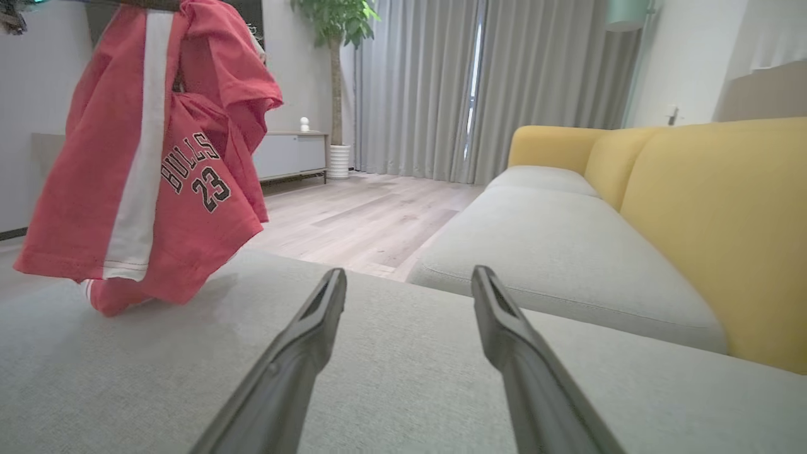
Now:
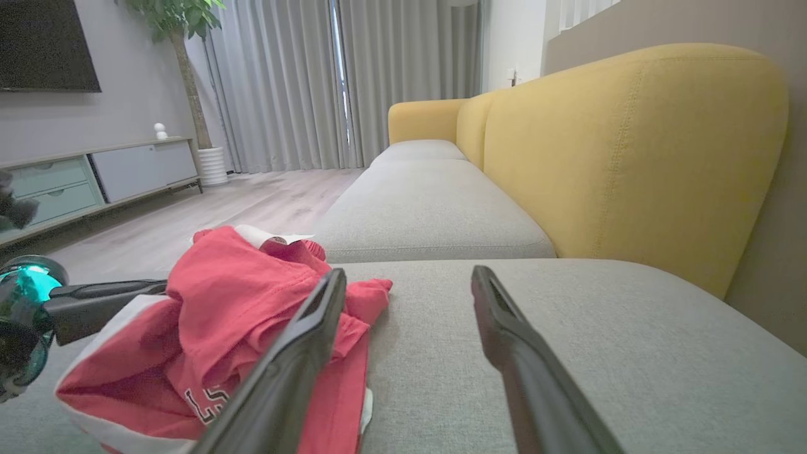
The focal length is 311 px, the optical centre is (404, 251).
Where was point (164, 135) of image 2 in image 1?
[306, 128]
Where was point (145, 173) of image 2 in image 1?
[285, 159]
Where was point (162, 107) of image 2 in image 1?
[310, 104]
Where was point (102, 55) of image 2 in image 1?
[273, 53]
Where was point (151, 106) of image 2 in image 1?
[301, 102]
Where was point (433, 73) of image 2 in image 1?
[571, 98]
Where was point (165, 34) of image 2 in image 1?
[325, 40]
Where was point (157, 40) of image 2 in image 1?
[318, 45]
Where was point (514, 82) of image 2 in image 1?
[674, 120]
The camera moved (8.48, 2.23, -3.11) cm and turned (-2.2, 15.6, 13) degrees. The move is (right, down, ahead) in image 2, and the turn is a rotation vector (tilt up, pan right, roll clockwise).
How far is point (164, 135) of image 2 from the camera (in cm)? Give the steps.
Same point in image 1: (306, 128)
Lens distortion: small
Without the rotation = (306, 128) rotated by (2.2, -15.6, -13) degrees = (166, 134)
Disparity in x = 166 - 164 = 2 px, too small to triangulate
Estimated depth ~ 260.2 cm
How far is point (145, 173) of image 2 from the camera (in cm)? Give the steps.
Same point in image 1: (285, 159)
Lens distortion: small
Without the rotation = (285, 159) rotated by (2.2, -15.6, -13) degrees = (148, 174)
Disparity in x = 148 - 145 = 3 px, too small to triangulate
Estimated depth ~ 220.5 cm
